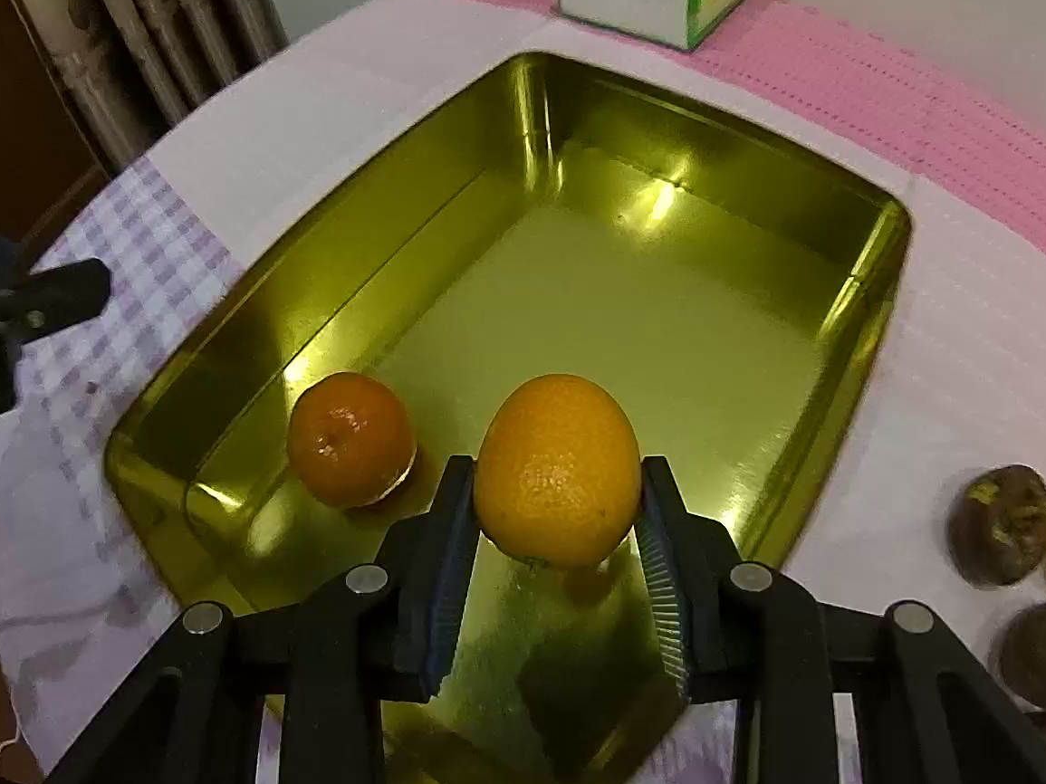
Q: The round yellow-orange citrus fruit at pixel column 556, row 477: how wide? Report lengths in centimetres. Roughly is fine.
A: 3 cm.
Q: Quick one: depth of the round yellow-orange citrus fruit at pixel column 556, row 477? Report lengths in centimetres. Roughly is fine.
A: 10 cm.
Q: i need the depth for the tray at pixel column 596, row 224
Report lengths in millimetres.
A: 227 mm.
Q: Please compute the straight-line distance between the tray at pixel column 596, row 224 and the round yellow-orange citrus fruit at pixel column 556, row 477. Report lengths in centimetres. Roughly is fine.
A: 14 cm.
